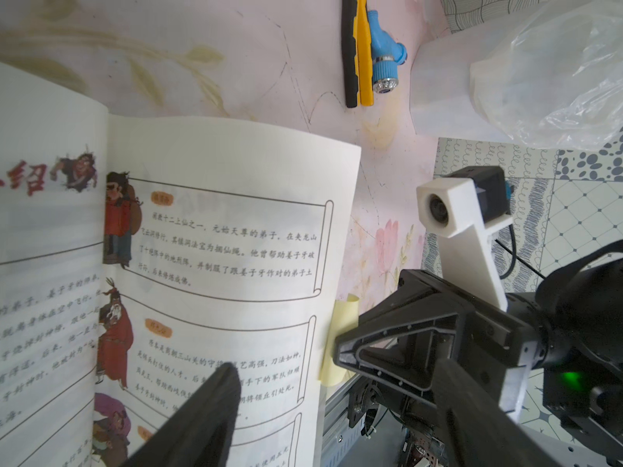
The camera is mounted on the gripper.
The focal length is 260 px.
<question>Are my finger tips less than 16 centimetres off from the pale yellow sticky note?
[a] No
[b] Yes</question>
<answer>[b] Yes</answer>
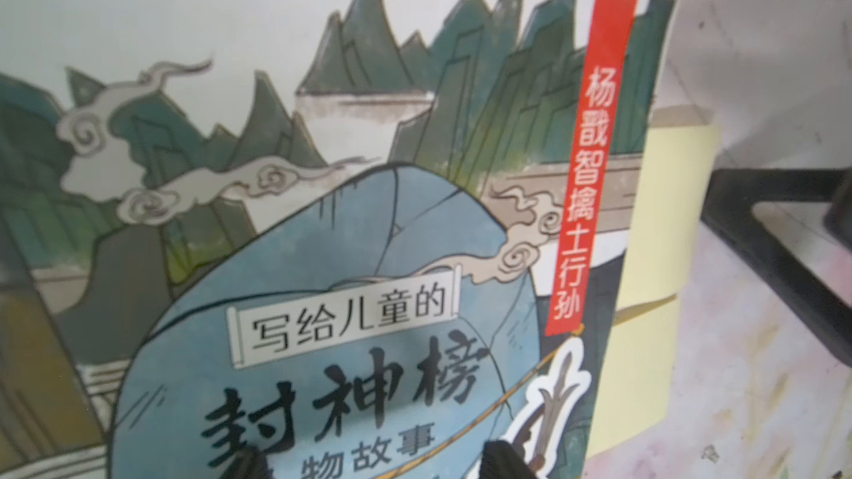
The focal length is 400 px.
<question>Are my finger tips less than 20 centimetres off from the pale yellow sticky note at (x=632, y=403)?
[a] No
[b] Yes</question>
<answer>[b] Yes</answer>
